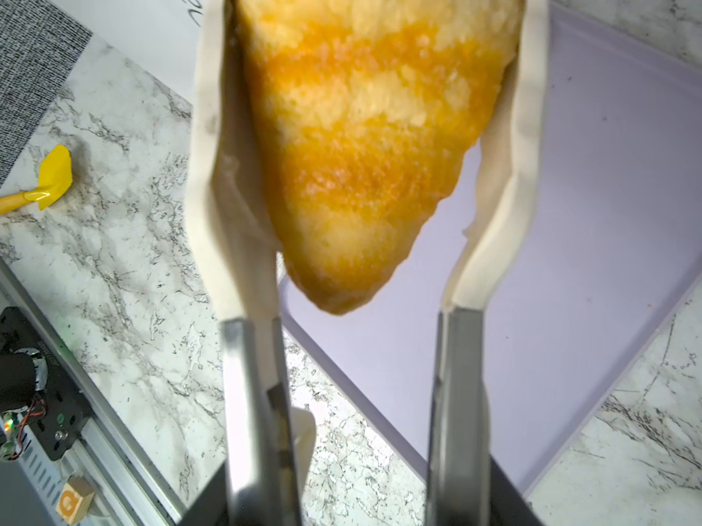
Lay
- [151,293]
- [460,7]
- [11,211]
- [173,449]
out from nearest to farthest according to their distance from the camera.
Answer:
[460,7]
[173,449]
[151,293]
[11,211]

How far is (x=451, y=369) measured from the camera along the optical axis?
0.07 metres

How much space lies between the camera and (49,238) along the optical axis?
493mm

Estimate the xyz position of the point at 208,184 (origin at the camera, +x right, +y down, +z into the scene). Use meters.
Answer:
(-0.026, -0.014, 0.063)

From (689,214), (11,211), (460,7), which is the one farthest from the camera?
(11,211)

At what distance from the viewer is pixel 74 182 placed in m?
0.49

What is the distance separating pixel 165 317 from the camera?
16.35 inches

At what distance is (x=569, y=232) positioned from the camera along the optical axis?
0.930ft

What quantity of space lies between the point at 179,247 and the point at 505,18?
0.43 m

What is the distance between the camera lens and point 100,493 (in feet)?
1.37

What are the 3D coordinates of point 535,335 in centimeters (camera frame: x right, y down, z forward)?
(15.2, 5.5, 28.7)

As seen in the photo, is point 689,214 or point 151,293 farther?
point 151,293

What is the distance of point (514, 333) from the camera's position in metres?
0.29

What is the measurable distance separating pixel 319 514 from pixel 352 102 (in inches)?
14.33

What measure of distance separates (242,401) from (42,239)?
59.5 centimetres

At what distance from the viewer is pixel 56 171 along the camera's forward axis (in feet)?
1.56

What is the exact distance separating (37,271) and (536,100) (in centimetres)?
63.3

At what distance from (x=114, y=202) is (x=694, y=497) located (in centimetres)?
63.3

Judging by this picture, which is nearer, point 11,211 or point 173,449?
point 173,449

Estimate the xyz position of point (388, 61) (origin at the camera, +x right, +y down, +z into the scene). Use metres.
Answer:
(0.007, -0.036, 0.064)

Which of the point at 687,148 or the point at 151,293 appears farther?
the point at 151,293

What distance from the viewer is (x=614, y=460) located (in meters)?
0.27

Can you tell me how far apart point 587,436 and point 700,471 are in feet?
0.23
